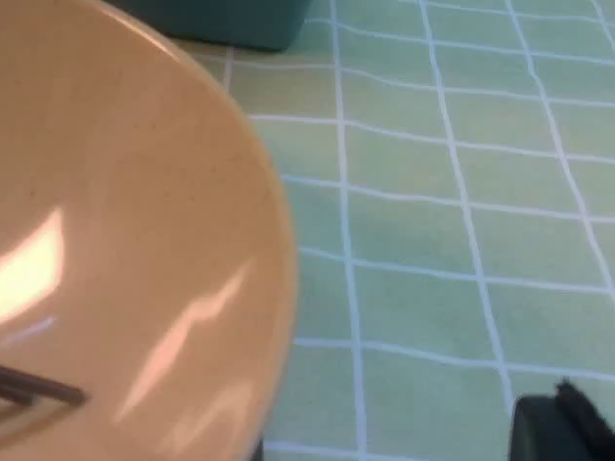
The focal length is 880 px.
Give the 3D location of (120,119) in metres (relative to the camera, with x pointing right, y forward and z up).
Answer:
(-0.049, 0.233, 0.029)

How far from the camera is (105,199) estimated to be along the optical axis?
0.775 feet

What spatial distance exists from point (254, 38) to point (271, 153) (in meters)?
0.066

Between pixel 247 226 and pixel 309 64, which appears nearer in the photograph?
pixel 247 226

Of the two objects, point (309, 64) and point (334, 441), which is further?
point (309, 64)

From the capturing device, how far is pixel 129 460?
21.1 cm

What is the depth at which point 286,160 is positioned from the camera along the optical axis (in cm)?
32.9

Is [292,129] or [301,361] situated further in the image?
[292,129]

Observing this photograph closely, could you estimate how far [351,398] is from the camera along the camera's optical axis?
9.97 inches

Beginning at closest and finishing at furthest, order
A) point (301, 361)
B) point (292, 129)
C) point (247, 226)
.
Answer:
point (247, 226) < point (301, 361) < point (292, 129)

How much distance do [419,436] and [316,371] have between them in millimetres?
35

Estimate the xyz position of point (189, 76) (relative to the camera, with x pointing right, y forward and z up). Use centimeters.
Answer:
(-2.9, 21.9, 3.8)

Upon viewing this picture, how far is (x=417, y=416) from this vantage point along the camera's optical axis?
25.1 cm

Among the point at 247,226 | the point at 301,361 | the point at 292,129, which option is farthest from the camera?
the point at 292,129

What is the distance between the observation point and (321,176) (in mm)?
323

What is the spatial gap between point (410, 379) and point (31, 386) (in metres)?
0.106

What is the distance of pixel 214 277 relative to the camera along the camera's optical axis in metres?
0.205

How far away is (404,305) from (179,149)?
98 millimetres

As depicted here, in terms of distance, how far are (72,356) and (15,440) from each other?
0.080ft

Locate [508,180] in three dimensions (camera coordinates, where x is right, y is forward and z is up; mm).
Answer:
(76, 335, 19)

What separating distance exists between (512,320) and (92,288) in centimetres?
13.2

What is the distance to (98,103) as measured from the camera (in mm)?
235

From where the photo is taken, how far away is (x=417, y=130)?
1.152 ft
